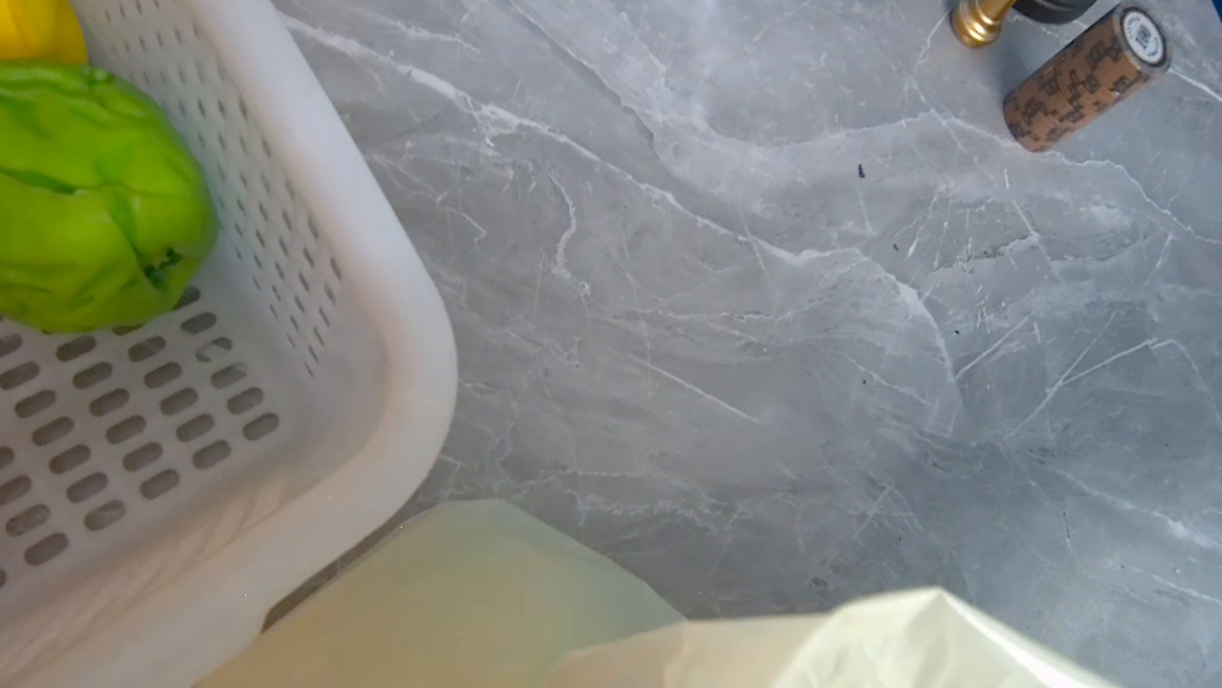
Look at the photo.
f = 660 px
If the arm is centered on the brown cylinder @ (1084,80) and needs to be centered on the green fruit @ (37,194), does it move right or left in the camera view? Left.
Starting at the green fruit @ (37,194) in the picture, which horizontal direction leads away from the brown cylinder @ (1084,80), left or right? Left.
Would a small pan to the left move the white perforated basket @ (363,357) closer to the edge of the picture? No.
